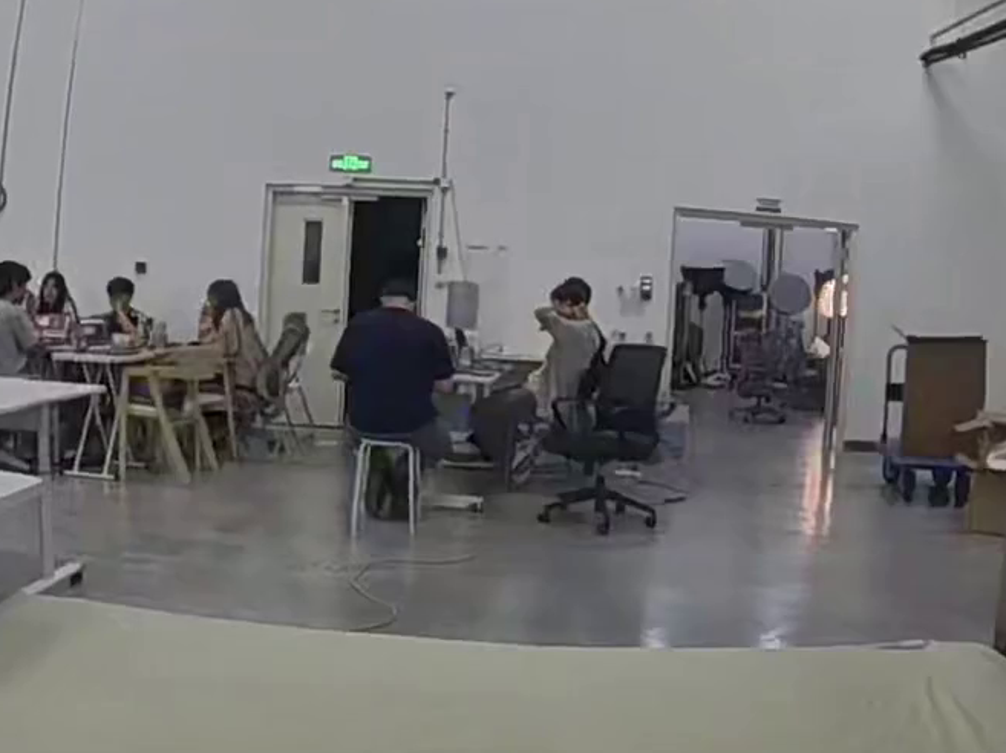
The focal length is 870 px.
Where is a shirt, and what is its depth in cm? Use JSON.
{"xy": [389, 361], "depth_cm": 402.8}
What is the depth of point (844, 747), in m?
1.170
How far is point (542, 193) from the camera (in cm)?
738.6
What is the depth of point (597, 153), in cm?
738.8
